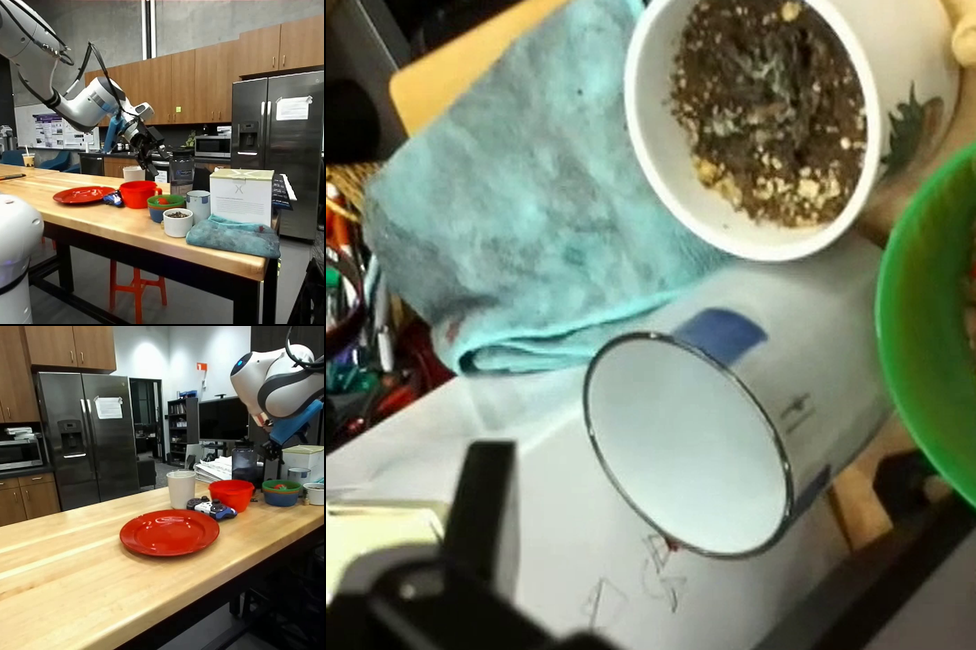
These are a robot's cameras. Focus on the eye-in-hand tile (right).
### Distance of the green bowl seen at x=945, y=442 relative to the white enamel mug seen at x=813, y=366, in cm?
~4.0 cm

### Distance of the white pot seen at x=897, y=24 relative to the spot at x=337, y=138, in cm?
~72.6 cm

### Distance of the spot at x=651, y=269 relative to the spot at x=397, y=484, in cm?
~11.6 cm

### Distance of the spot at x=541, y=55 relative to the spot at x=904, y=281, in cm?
~16.5 cm

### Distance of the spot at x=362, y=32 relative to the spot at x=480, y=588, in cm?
~86.7 cm

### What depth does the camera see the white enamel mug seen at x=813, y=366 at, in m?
0.280 m, roughly.

